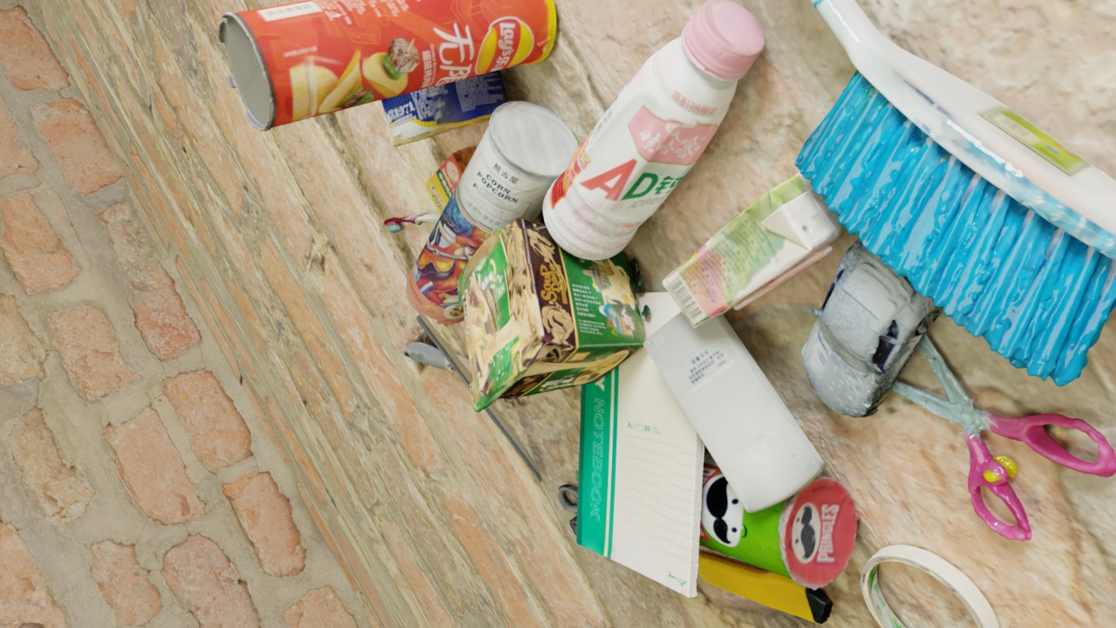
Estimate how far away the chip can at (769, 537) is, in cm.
60.6
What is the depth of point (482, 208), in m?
0.624
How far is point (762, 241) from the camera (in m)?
0.443
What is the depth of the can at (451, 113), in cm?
66.3
